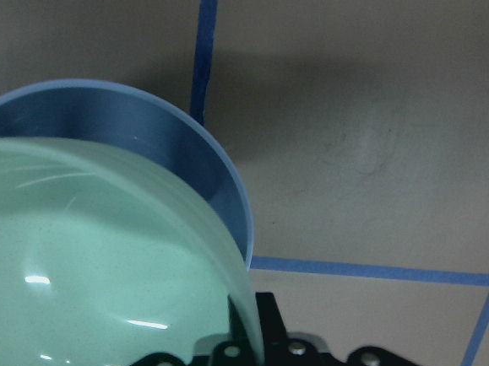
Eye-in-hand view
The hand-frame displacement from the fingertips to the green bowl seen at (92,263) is seven centimetres to the left, one centimetre up and three centimetres forward.
